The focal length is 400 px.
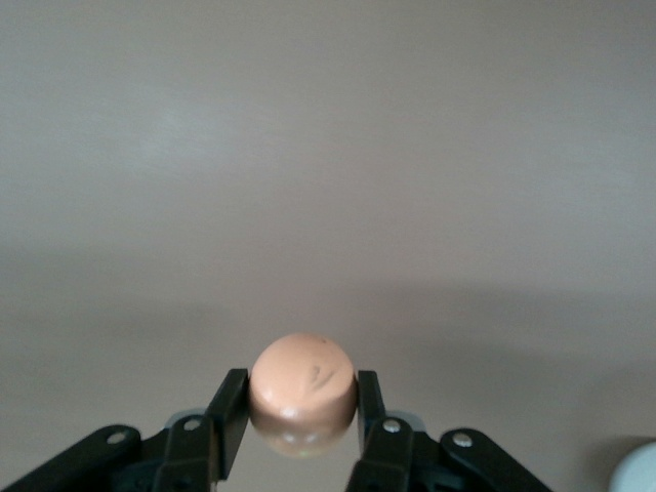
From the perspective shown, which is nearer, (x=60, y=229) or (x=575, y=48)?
(x=575, y=48)

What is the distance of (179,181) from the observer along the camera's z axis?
1.074 ft

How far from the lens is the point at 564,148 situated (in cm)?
31.9

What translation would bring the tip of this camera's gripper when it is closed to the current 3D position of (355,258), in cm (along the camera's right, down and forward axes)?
(3.1, -5.0, 16.7)

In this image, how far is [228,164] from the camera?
1.067ft

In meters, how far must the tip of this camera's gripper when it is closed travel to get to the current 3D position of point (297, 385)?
0.028

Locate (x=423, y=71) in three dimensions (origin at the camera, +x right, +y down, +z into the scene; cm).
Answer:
(7.4, -14.1, 31.5)

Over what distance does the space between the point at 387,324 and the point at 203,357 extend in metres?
0.162

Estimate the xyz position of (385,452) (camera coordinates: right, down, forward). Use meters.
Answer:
(0.014, 0.054, 0.103)

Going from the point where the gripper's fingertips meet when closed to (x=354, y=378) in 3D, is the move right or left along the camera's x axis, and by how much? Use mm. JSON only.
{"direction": "right", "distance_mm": 20}

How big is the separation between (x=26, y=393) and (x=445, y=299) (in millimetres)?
377

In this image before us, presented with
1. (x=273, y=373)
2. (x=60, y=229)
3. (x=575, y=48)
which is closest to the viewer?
(x=273, y=373)

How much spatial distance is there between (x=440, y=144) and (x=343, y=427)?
247 millimetres

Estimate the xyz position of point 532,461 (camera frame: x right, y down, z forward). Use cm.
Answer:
(17.8, 18.9, 34.6)

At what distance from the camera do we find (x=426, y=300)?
1.095 feet

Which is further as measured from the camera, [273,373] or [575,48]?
[575,48]

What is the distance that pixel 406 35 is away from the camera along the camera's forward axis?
0.312 metres

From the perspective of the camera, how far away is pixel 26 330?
34.3 cm

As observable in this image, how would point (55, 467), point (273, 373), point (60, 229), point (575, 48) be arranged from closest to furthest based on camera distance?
point (55, 467) → point (273, 373) → point (575, 48) → point (60, 229)

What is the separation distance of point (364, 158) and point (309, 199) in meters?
0.056

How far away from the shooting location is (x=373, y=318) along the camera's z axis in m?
0.336

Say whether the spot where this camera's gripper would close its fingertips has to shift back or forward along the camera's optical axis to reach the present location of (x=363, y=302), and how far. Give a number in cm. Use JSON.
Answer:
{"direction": "forward", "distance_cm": 17.1}

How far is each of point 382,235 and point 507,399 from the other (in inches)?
7.08

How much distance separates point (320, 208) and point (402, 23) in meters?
0.160

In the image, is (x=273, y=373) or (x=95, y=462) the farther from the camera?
(x=273, y=373)

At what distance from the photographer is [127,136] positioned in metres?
0.325

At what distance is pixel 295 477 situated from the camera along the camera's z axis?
13.86 inches
